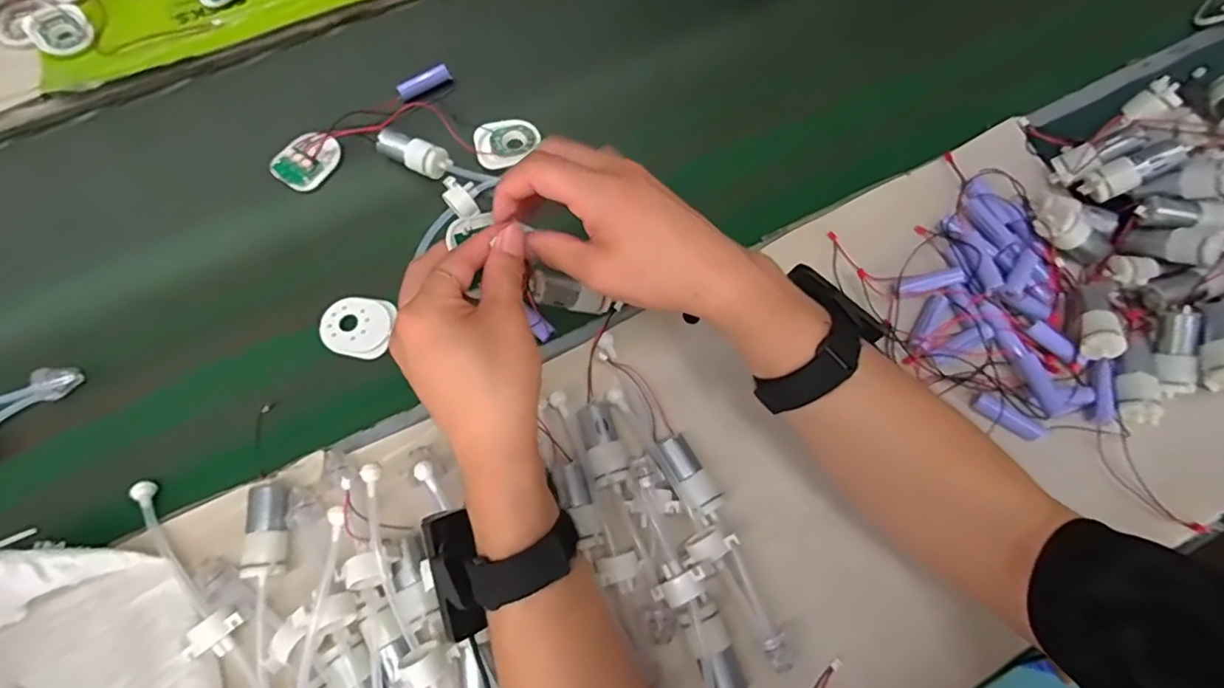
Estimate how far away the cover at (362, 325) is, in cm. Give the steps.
Endpoints: (318, 328), (392, 328)
Actual size ≈ 5.8 cm
Size in pixels = 392 − 318 = 74 px
Focal length ≈ 590 px
Depth = focal length × actual size ÷ size in pixels = 590 × 5.8 ÷ 74 = 46.2 cm
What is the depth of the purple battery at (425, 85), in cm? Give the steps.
Endpoints: (399, 96), (450, 71)
Actual size ≈ 5.2 cm
Size in pixels = √((450 − 399)² + (96 − 71)²) = 57 px
Depth = focal length × actual size ÷ size in pixels = 590 × 5.2 ÷ 57 = 53.8 cm
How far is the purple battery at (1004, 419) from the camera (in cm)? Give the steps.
Endpoints: (976, 395), (1041, 437)
Actual size ≈ 5.7 cm
Size in pixels = √((1041 − 976)² + (437 − 395)²) = 77 px
Depth = focal length × actual size ÷ size in pixels = 590 × 5.7 ÷ 77 = 43.7 cm
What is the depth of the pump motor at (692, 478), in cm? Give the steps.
Endpoints: (659, 440), (718, 522)
Actual size ≈ 7.0 cm
Size in pixels = √((718 − 659)² + (522 − 440)²) = 101 px
Depth = focal length × actual size ÷ size in pixels = 590 × 7.0 ÷ 101 = 40.9 cm
